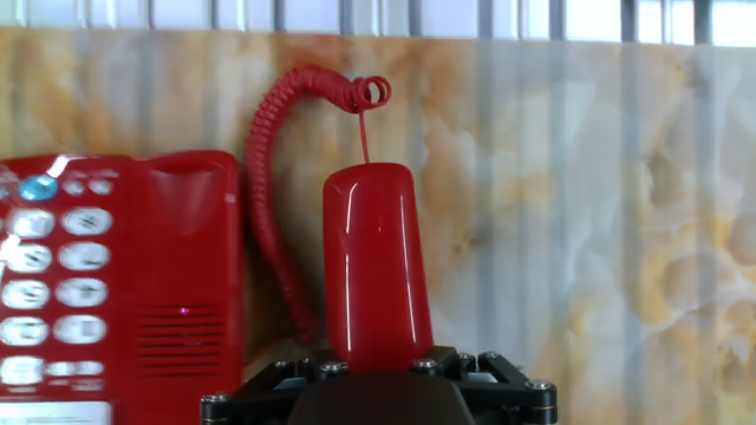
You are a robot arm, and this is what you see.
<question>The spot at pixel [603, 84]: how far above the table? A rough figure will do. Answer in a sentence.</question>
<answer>It's 0.00 meters up.</answer>
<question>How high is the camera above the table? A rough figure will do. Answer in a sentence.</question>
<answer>The camera is at 0.30 meters.</answer>
